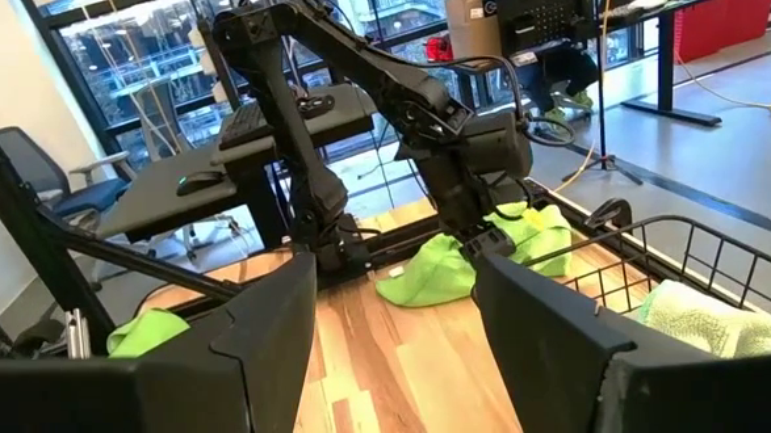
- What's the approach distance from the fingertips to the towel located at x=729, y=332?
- 0.13 m
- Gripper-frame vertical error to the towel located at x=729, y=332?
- 0.12 m down
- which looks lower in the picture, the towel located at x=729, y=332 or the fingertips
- the towel located at x=729, y=332
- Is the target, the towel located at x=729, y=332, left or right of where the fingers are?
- right
